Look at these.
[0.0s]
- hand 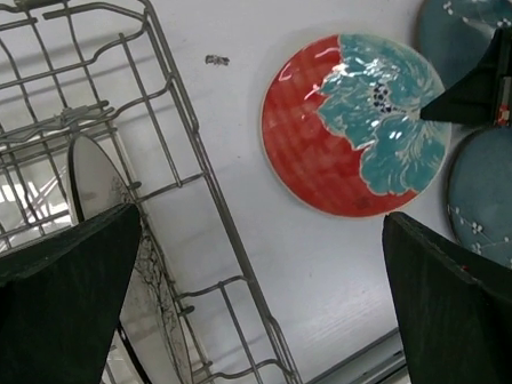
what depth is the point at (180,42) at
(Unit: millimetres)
510mm from the camera.
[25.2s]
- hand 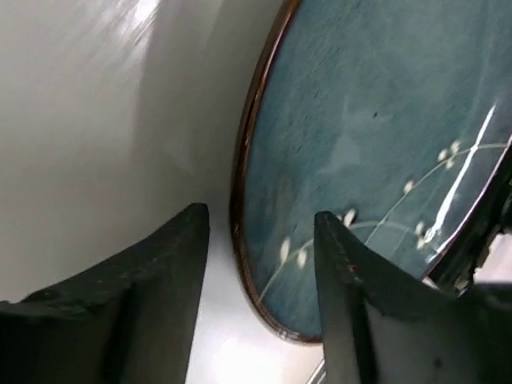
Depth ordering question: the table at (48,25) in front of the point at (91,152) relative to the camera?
Yep.
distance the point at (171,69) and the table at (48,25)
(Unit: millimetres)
It's about 34mm.
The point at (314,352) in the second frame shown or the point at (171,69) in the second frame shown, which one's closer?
The point at (171,69) in the second frame shown is nearer the lens.
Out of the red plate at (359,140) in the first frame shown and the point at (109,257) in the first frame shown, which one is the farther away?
It would be the red plate at (359,140) in the first frame shown.
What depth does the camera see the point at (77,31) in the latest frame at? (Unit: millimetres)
104mm from the camera.
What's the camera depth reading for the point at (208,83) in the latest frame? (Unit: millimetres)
About 134mm.
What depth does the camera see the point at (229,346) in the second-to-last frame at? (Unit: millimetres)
It's about 503mm away.
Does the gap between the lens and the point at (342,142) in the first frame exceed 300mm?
Yep.
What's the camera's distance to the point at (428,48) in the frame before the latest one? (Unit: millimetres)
Its depth is about 581mm.
